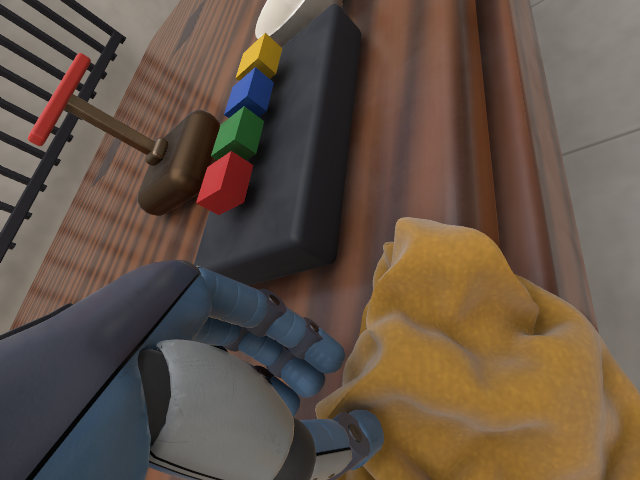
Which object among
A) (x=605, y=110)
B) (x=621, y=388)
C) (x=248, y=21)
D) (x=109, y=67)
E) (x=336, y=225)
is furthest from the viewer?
(x=109, y=67)

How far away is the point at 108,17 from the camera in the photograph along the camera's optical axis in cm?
281.7

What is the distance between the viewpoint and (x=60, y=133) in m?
2.21

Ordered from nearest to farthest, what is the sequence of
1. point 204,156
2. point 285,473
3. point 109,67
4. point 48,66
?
1. point 285,473
2. point 204,156
3. point 48,66
4. point 109,67

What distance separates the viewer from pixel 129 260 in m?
0.54

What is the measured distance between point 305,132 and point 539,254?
155mm

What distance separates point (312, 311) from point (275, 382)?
0.239 feet

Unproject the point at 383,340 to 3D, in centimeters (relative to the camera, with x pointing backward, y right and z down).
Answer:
(-13.4, 2.2, 3.5)

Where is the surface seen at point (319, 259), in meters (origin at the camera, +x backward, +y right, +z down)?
(-0.225, 0.000, 0.012)

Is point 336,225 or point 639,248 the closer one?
point 336,225

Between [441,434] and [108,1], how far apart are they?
12.041ft

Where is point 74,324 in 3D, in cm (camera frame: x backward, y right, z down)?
(-7.0, -4.5, 1.6)

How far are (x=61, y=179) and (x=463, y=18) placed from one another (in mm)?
2690

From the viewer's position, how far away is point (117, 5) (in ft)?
9.49

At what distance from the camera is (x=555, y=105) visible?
3.317 feet

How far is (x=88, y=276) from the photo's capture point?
67.3cm

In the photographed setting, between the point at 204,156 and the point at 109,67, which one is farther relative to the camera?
the point at 109,67

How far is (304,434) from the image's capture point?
9.4cm

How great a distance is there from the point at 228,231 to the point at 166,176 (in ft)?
0.66

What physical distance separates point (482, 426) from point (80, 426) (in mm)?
118

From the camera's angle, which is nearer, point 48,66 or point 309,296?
point 309,296

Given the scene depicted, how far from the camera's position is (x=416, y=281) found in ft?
0.47

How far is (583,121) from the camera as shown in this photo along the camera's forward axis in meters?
0.94
